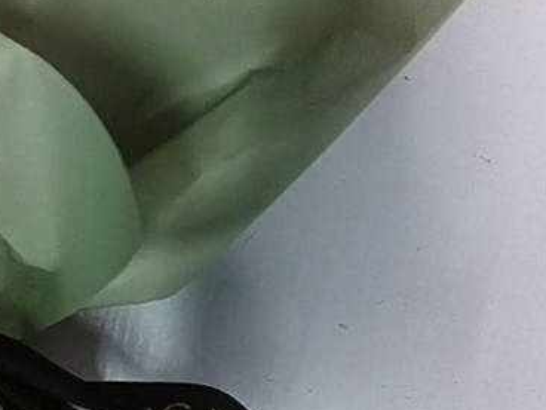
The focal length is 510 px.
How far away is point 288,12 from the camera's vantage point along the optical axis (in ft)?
0.400

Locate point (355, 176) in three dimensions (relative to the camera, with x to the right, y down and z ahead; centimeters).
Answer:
(2.9, -1.0, 17.7)

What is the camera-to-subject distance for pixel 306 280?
174mm

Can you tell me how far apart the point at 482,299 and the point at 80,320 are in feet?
0.477

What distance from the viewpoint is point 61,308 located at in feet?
0.391

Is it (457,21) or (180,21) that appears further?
(457,21)

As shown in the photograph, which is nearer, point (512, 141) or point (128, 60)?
point (128, 60)

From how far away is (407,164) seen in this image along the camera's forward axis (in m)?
0.177

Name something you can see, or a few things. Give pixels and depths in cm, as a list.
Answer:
- paper (198, 72): 12.6 cm

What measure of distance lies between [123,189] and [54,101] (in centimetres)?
2.3

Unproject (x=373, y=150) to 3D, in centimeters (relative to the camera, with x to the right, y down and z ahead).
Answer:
(3.5, -1.9, 17.7)

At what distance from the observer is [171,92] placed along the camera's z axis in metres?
0.127

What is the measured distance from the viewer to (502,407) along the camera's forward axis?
0.167 m

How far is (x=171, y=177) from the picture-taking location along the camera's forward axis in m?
0.119

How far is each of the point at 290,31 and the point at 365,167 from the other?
0.220 ft

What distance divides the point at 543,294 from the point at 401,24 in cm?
11.3

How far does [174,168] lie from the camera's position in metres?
0.120

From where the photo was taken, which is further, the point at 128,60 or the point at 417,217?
the point at 417,217
